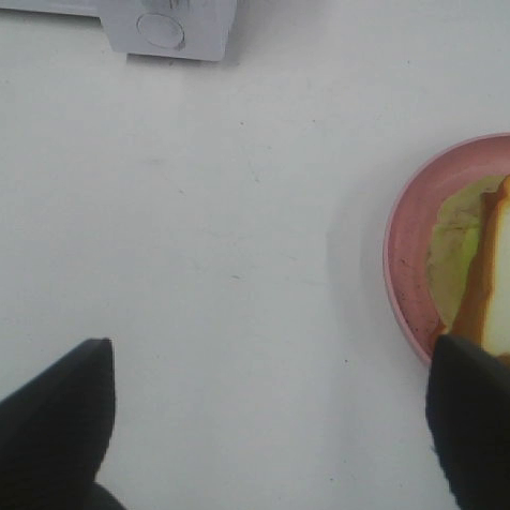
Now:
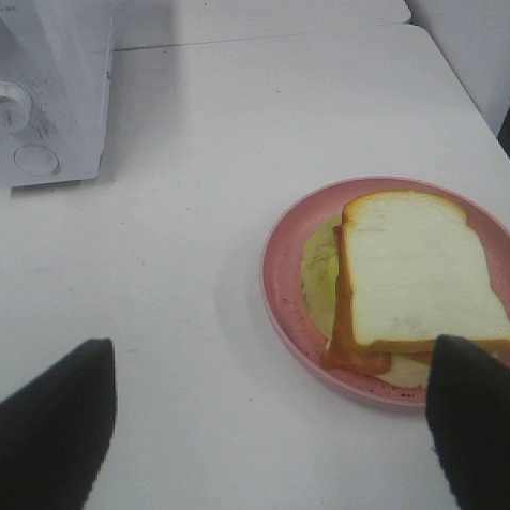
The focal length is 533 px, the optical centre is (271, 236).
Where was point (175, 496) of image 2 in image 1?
[256, 440]
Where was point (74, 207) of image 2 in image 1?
[192, 90]
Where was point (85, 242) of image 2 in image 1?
[199, 138]
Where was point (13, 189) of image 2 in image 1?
[129, 55]
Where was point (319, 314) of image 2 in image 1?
[441, 292]
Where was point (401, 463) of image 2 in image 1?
hidden
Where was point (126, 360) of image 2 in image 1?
[227, 286]
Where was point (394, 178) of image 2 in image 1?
out of view
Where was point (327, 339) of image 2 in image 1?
[444, 324]
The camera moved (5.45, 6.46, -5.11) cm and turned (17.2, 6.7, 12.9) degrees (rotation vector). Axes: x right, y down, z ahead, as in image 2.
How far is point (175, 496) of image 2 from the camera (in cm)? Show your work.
Same point in image 1: (256, 440)
Lens distortion: small
With the camera's turn undone = (256, 440) rotated by (-17.2, -6.7, -12.9) degrees = (260, 661)
Parallax in y = 661 - 496 = 165 px
Pixels from centre = 661 - 236 = 425 px
Depth = (focal length * move down - pixels from centre * move ahead) / parallax = (533 * 6.46 - 425 * (-5.11)) / 165 = (3443.18 - (-2171.75)) / 165 = 5614.93 / 165 = 34.0 cm
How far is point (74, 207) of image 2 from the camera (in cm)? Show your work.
Same point in image 1: (192, 90)
Lens distortion: small
With the camera's turn undone = (192, 90) rotated by (-17.2, -6.7, -12.9) degrees = (118, 279)
Parallax in y = 279 - 207 = 72 px
Pixels from centre = 279 - 236 = 43 px
Depth = (focal length * move down - pixels from centre * move ahead) / parallax = (533 * 6.46 - 43 * (-5.11)) / 72 = (3443.18 - (-219.73)) / 72 = 3662.91 / 72 = 50.9 cm
